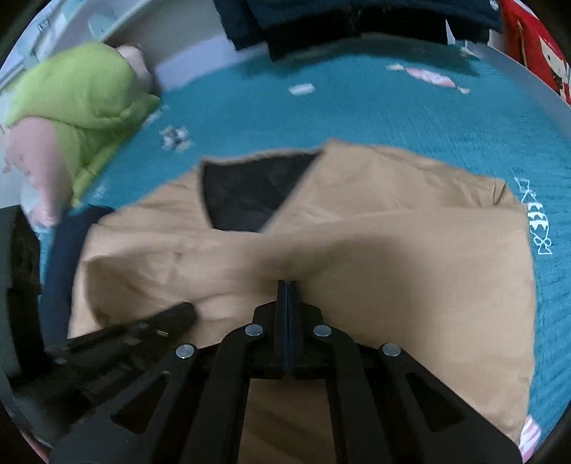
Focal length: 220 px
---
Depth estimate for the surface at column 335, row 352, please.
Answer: 2.6 inches
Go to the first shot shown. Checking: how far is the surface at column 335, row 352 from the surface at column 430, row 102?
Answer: 13.4 inches
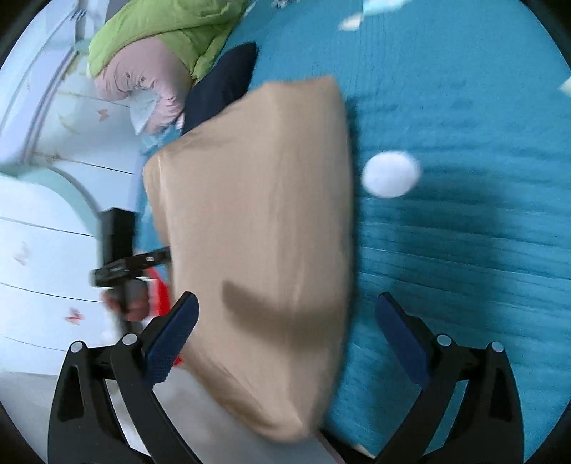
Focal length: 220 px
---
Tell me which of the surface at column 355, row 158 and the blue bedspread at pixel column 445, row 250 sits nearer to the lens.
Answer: the blue bedspread at pixel column 445, row 250
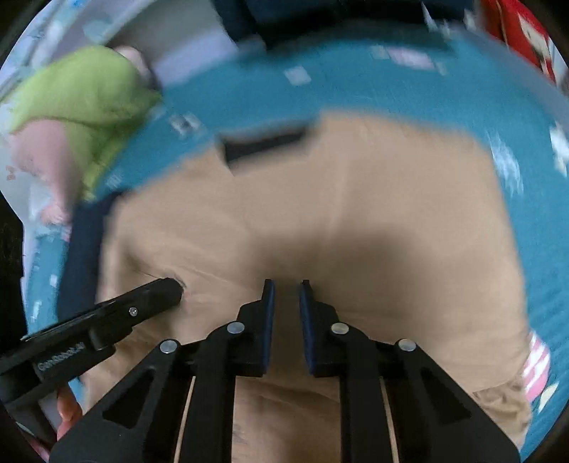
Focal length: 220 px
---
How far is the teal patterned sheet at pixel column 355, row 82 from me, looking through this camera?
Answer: 10.5 inches
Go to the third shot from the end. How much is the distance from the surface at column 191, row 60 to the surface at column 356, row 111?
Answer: 28.5 inches
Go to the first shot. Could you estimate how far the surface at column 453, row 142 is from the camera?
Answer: 7.0 inches
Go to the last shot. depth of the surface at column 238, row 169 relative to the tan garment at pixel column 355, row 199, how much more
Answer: 2.5 inches
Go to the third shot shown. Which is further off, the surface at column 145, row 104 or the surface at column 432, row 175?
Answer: the surface at column 145, row 104
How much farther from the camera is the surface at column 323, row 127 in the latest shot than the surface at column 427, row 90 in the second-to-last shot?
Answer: 4.9 inches
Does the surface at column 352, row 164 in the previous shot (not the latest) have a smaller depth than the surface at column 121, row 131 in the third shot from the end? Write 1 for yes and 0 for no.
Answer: 1
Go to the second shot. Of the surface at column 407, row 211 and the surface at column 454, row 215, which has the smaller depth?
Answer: the surface at column 454, row 215
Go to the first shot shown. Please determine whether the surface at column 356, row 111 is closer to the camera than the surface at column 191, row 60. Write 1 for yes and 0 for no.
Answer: 1
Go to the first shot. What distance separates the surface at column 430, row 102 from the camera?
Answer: 8.9 inches
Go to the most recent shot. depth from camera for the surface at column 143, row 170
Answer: 13.8 inches
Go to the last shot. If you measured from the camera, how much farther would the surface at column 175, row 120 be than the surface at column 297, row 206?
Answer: 8.9 inches
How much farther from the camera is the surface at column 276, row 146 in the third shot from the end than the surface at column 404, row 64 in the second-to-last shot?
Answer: 5.1 inches
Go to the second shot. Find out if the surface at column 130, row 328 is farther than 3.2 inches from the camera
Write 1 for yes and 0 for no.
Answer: 1
